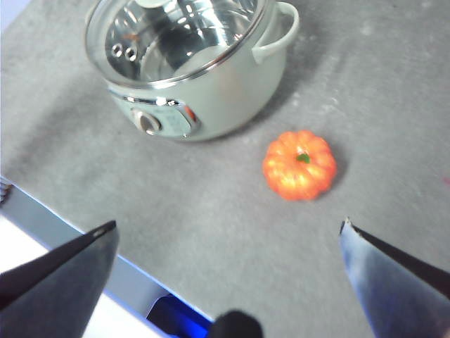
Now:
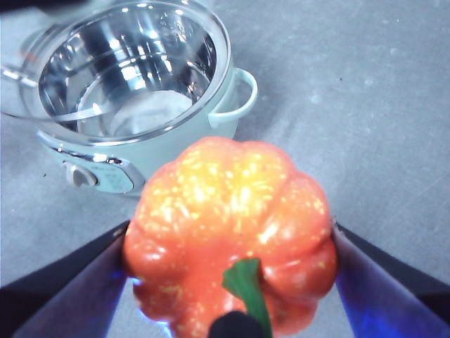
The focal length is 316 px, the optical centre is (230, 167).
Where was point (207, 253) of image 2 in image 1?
moved
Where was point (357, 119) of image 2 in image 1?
[414, 44]
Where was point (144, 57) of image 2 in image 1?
[192, 14]
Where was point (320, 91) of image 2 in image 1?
[372, 22]
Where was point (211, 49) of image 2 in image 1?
out of view
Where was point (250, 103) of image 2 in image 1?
[293, 30]
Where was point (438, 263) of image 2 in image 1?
out of view
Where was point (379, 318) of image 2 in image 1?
on the gripper
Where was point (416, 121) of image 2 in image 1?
out of view
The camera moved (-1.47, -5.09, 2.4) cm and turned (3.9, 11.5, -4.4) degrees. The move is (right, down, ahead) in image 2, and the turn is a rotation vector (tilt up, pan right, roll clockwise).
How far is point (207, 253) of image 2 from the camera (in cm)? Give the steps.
Same point in image 1: it moved, so can't triangulate
Estimated depth ≈ 9.7 cm
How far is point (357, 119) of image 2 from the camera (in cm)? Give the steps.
Same point in image 1: (414, 44)
Lens distortion: small
Without the rotation = (414, 44) rotated by (-3.9, -11.5, 4.4) degrees = (341, 88)
Shift in y = 88 − 119 = -31 px
Pixels from centre = 88 − 167 = -79 px
Depth = (focal length × move down − pixels from centre × move ahead) / shift = (316 × (-5.09) − (-79) × 2.4) / (-31) = (-1608.44 − (-189.6)) / (-31) = -1418.84 / (-31) = 45.8 cm
